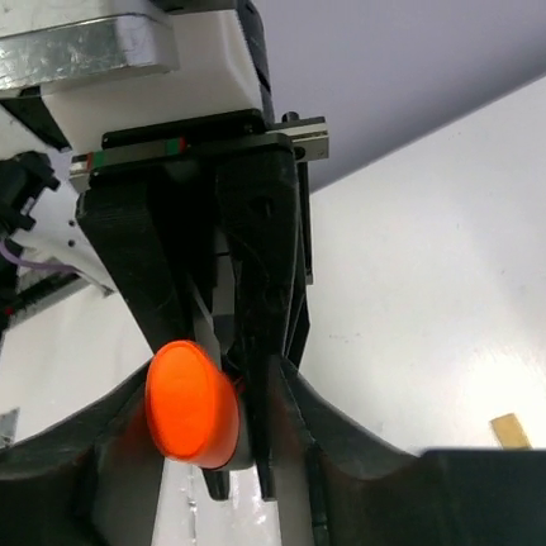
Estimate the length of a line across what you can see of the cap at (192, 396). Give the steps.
Real size ≈ 2.7 cm
Edge pixels: (192, 341), (192, 463)
Size in pixels = 463 - 341 = 122 px
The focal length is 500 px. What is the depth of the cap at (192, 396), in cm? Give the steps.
Distance from the camera = focal length · real size / size in pixels = 500 · 2.7 / 122 = 11.1 cm
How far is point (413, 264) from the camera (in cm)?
61.1
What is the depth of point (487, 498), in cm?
3.2
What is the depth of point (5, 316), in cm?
271.4
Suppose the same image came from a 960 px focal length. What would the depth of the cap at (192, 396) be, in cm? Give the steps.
Distance from the camera = focal length · real size / size in pixels = 960 · 2.7 / 122 = 21.2 cm
